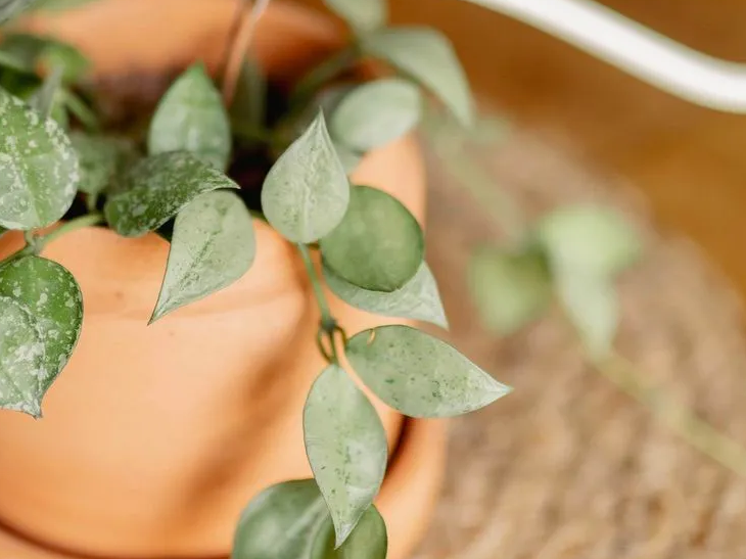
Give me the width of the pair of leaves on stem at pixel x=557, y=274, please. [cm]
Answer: 4.4 cm.
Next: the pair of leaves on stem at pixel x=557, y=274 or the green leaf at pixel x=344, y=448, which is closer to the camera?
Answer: The green leaf.
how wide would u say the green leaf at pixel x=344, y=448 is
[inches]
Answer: 0.7 in.
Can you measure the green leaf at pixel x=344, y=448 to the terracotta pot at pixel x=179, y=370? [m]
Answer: 0.040 m.
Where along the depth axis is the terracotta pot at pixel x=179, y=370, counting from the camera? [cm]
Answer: 43.3 cm.
